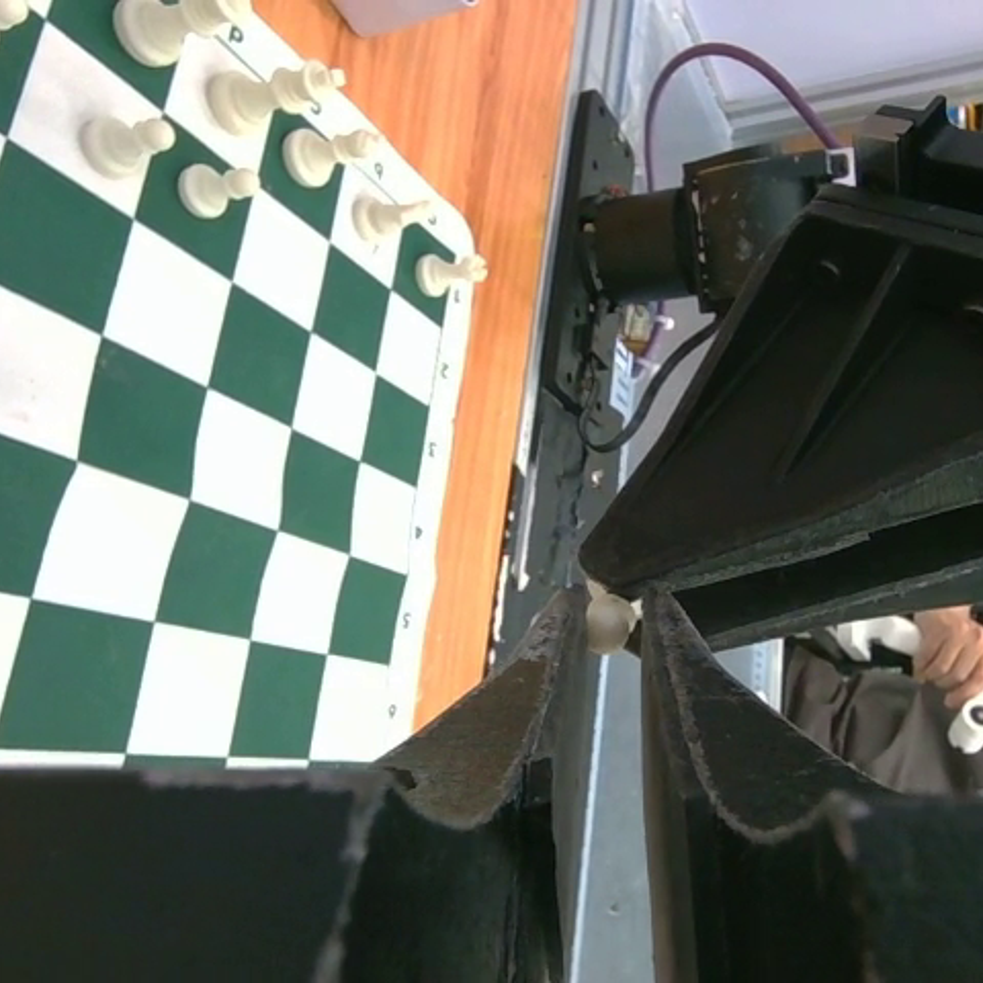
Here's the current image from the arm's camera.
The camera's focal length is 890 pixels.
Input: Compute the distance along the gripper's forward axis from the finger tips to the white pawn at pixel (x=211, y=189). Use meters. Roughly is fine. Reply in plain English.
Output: Along the gripper's pointing direction, the white pawn at pixel (x=211, y=189) lies ahead of the fingertips by 0.17 meters.
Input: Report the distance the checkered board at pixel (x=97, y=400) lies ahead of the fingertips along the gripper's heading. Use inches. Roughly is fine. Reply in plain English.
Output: The approach depth from the fingertips to the checkered board at pixel (x=97, y=400) is about 4 inches.
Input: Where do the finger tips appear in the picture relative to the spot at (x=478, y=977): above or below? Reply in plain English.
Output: The finger tips appear above the spot at (x=478, y=977) in the picture.
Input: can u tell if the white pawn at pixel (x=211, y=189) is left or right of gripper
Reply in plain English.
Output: The side of the gripper that the white pawn at pixel (x=211, y=189) is on is the left.
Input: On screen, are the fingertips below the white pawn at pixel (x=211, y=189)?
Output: Yes.
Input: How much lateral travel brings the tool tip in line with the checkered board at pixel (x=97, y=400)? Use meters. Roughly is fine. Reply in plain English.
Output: The arm's lateral step to align the jaws with the checkered board at pixel (x=97, y=400) is 0.14 meters left.
